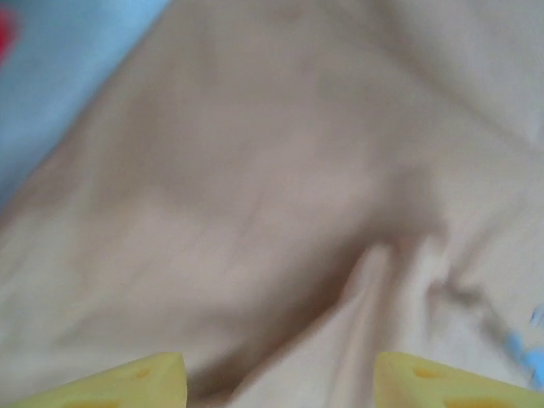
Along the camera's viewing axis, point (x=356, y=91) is 12.1 cm out.
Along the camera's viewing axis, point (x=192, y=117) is 11.9 cm out.
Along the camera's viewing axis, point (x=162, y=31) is 11.3 cm out.
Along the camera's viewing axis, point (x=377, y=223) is 13.1 cm out.
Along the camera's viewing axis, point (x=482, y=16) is 12.0 cm out.
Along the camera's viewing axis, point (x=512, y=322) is 14.4 cm out.
